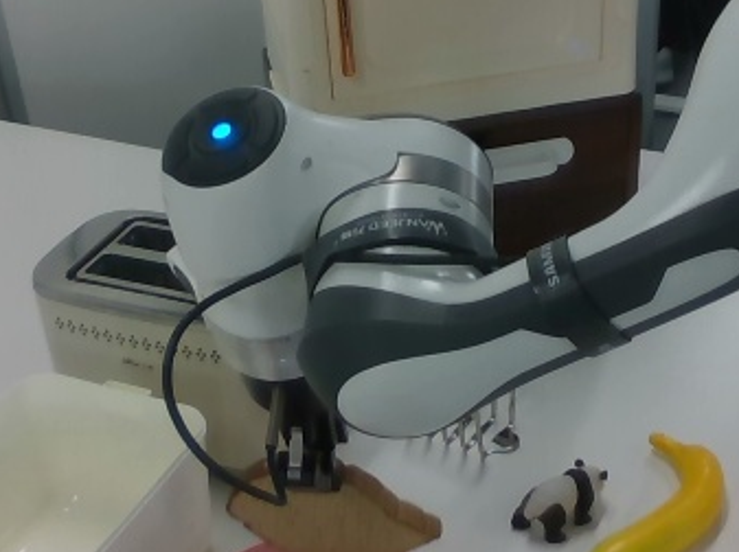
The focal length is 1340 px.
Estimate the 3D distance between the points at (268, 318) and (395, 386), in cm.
13.3
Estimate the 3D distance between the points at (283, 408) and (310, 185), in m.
0.200
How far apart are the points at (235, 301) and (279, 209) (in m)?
0.077
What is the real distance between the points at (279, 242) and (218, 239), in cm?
3.3
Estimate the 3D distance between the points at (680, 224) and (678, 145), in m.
0.038
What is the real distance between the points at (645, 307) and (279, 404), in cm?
29.2
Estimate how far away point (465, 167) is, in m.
0.705
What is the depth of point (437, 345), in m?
0.633
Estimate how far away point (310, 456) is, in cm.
92.4
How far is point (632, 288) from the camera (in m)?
0.607
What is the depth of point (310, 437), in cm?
86.4
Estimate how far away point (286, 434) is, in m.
0.865
